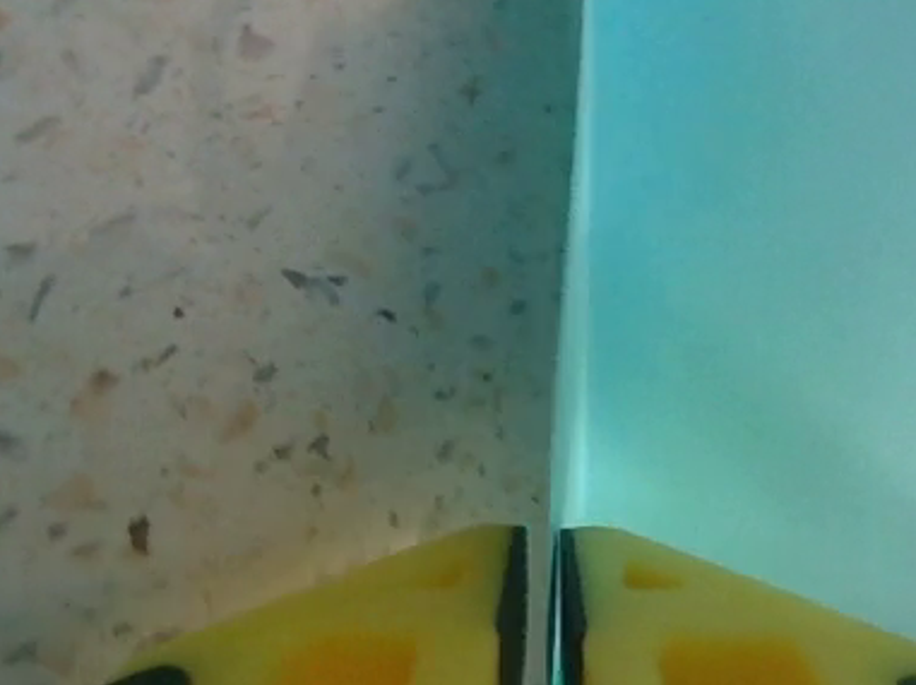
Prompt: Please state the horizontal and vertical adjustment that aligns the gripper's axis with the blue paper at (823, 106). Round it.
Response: You'd move 3 cm right and 4 cm up.

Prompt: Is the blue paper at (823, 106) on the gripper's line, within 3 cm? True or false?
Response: false

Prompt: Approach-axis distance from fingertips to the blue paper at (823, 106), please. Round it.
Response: About 2 cm along the axis.

